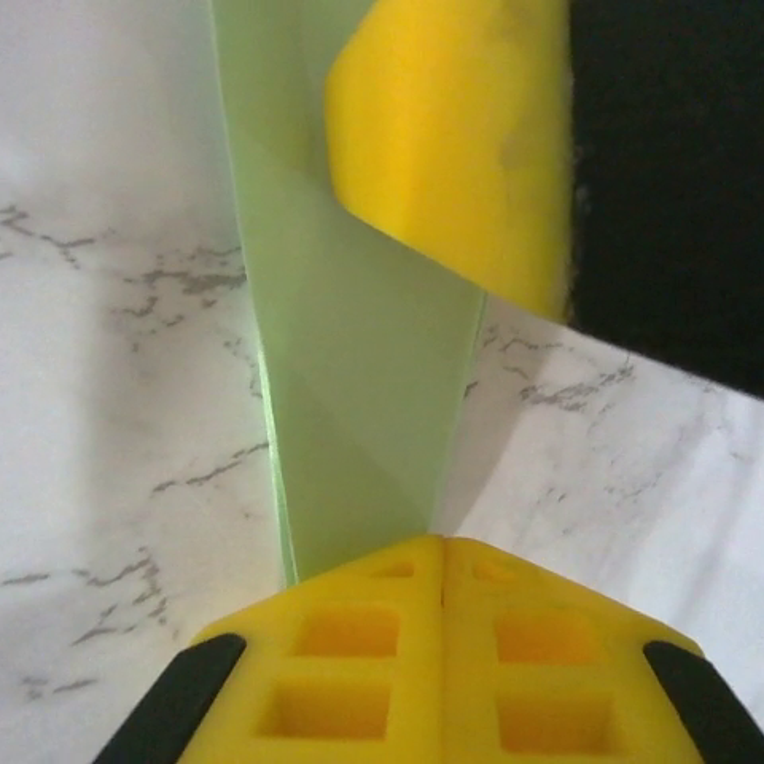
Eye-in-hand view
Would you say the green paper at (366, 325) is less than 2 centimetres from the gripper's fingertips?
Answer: No
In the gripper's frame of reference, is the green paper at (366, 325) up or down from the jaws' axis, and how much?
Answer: Up 3.8 centimetres
